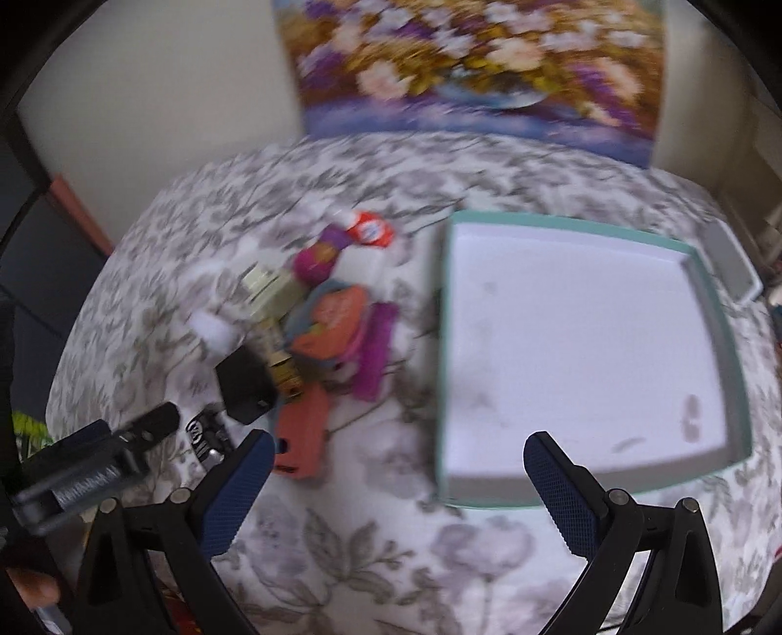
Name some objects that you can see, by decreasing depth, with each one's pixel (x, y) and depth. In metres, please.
1. red white bottle: [366, 227]; 0.247 m
2. pink purple bottle: [314, 264]; 0.243 m
3. white bottle: [221, 337]; 0.228 m
4. white tray: [617, 344]; 0.198 m
5. small gold box: [284, 372]; 0.197 m
6. orange container: [299, 430]; 0.192 m

